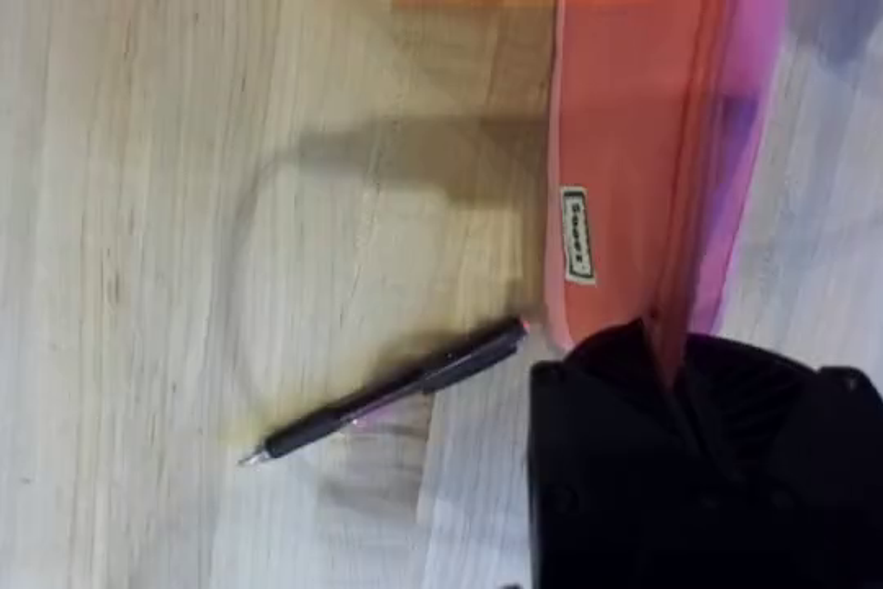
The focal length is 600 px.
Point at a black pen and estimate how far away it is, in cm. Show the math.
Location: (484, 349)
Opposite edges: (244, 465), (528, 327)
Apparent span = sqrt((528 - 244)^2 + (465 - 327)^2) = 316 px
True span ≈ 14.7 cm
Distance = focal length * true span / apparent span = 600 * 14.7 / 316 = 27.9 cm
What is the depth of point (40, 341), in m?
0.266
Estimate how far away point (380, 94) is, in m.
0.258
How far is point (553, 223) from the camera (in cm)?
25.4
